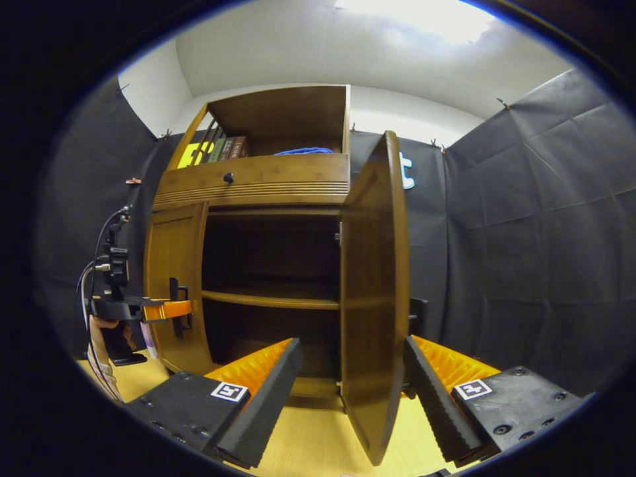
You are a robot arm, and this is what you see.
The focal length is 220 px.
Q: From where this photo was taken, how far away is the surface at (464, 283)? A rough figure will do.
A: 86 cm
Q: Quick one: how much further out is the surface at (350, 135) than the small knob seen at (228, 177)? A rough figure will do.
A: 74 cm
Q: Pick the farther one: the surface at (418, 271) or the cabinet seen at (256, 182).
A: the surface at (418, 271)
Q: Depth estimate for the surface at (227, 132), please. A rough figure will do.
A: 88 cm
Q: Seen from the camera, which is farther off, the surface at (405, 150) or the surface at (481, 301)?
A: the surface at (405, 150)
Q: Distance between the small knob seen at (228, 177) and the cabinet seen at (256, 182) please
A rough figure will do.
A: 8 cm
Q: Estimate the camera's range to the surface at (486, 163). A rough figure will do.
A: 74 cm
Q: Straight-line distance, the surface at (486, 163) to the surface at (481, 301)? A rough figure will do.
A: 77 cm
